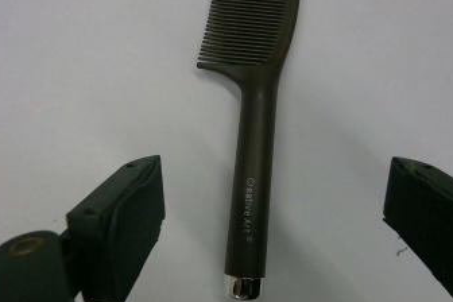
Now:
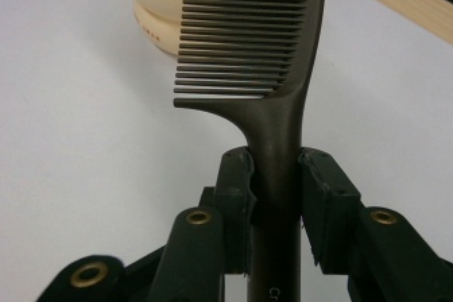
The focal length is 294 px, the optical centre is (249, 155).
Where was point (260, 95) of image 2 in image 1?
moved
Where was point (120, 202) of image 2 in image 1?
[70, 24]
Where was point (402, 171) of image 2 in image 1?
[377, 9]
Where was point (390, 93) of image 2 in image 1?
out of view
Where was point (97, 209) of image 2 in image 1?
[45, 29]
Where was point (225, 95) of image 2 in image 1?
moved
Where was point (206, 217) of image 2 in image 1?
on the gripper
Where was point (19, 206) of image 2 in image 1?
out of view
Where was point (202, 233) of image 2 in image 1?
on the gripper
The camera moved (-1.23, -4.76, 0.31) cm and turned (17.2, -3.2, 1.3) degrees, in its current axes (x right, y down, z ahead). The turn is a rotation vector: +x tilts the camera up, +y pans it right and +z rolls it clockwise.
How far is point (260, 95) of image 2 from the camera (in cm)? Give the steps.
Match in image 1: it moved, so can't triangulate
Depth ~ 9.7 cm
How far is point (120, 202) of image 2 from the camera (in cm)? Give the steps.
Match in image 1: (70, 24)
Lens distortion: small
Without the rotation = (70, 24) rotated by (-17.2, 3.2, -1.3) degrees = (103, 126)
Shift in y = 126 - 202 = -76 px
Pixels from centre = 126 - 155 = -29 px
Depth = (focal length * move down - pixels from centre * move ahead) / shift = (294 * (-4.76) - (-29) * 0.31) / (-76) = (-1399.44 - (-8.99)) / (-76) = -1390.45 / (-76) = 18.3 cm
